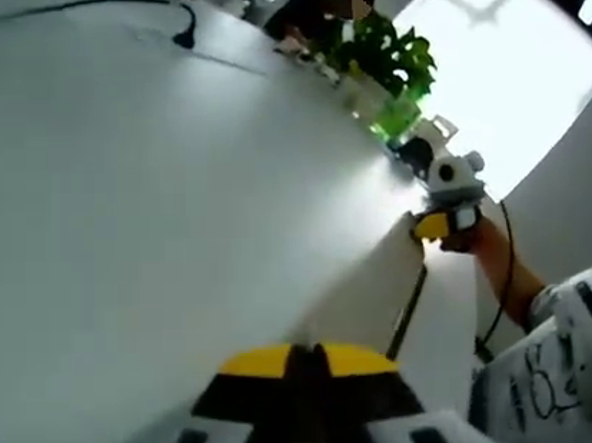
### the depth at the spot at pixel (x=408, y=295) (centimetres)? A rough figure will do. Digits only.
28

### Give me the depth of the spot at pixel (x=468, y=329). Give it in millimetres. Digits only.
327

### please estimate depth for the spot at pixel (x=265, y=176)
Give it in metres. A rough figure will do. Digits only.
0.27

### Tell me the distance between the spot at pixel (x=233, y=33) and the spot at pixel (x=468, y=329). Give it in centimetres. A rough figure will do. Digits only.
86

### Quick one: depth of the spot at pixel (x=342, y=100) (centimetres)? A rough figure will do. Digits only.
92

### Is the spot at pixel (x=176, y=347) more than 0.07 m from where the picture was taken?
Yes

